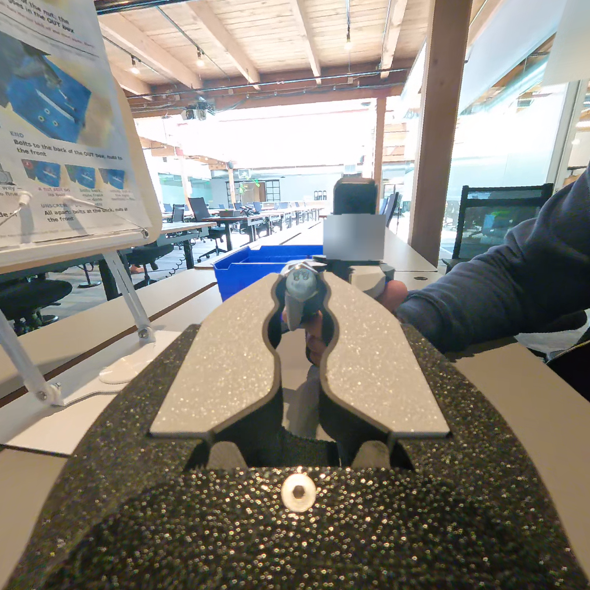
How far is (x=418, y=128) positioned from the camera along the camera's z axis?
172.5 centimetres

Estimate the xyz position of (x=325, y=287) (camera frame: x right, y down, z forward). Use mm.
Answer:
(12, -3, 115)

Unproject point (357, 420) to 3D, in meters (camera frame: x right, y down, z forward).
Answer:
(0.015, 0.029, 0.064)

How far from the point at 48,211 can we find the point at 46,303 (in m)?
2.081

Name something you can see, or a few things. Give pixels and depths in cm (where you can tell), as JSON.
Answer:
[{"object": "grey table", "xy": [55, 343], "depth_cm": 43.5}, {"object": "white stand", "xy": [12, 342], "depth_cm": 26.2}, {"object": "silver bolt", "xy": [300, 286], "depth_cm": 13.3}, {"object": "blue bin", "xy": [253, 261]}]

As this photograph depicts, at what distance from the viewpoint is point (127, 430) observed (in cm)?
6.3

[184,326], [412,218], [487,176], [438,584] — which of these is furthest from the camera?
[487,176]

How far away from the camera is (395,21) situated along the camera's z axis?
378.9 cm

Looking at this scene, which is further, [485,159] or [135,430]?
[485,159]

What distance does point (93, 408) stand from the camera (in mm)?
284

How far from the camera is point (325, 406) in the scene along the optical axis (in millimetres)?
72

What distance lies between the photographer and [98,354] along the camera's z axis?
1.273 feet

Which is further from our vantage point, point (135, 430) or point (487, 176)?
point (487, 176)

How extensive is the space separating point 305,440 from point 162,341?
27.7 centimetres

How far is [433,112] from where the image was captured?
1612mm

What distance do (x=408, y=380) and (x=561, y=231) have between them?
0.408 meters

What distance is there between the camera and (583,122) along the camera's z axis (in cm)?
288.6
